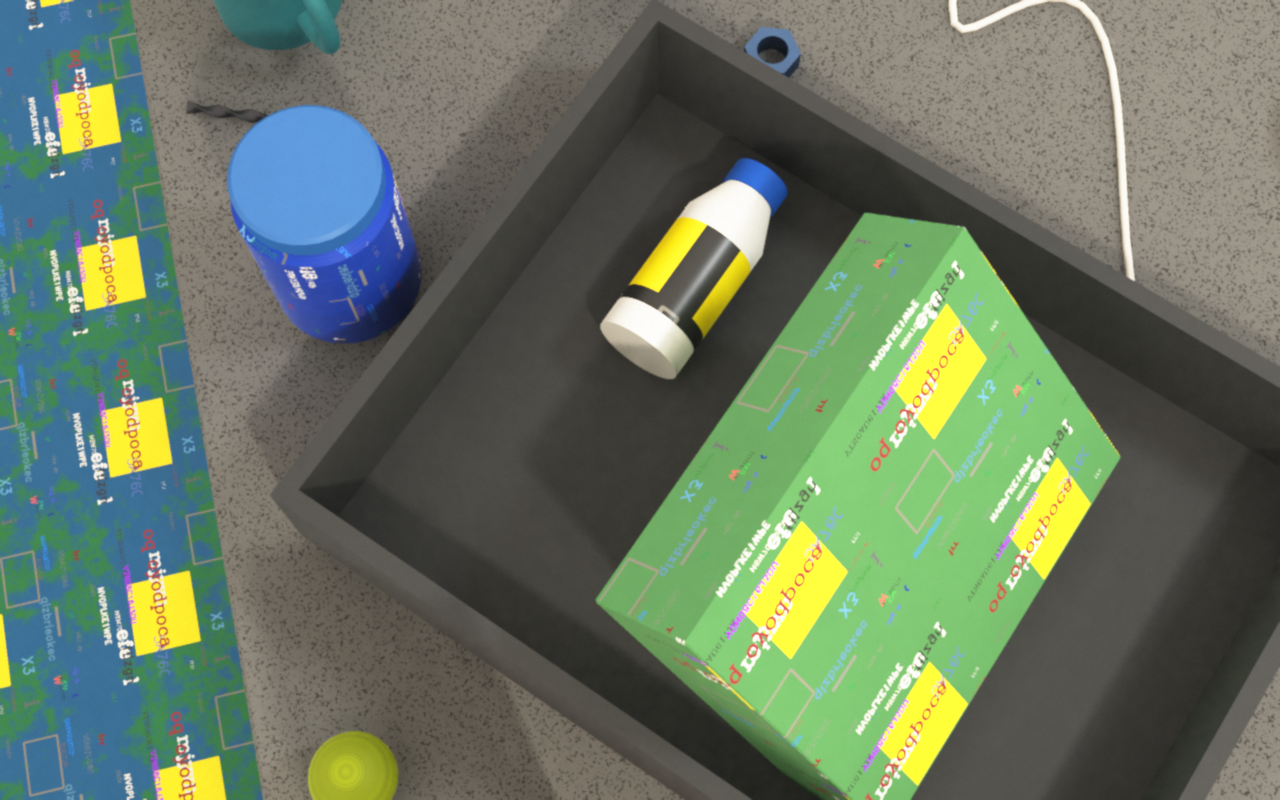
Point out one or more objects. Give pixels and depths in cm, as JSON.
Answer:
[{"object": "bottle", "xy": [695, 271], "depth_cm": 80.8}, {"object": "jar", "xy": [325, 223], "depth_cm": 73.5}]

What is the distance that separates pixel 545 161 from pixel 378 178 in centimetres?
8.9

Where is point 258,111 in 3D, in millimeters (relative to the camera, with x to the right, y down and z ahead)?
(-199, -150, 889)

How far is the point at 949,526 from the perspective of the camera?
718 millimetres

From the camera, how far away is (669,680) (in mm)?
790

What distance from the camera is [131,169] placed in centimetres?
189.9

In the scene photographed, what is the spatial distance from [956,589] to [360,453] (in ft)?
0.914

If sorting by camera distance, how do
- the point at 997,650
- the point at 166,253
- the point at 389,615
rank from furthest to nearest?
1. the point at 166,253
2. the point at 389,615
3. the point at 997,650

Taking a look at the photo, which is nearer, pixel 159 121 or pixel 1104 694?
pixel 1104 694

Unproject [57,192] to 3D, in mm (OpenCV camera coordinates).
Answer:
(-646, -230, 1891)

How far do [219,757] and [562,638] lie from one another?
3.295 ft

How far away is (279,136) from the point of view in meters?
0.748

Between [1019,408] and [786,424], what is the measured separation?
4.67 inches

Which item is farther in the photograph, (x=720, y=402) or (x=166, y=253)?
(x=166, y=253)

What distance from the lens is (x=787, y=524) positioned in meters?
0.657

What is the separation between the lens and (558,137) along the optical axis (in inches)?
31.47

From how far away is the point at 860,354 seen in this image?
0.677 metres

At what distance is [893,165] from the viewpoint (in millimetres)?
799
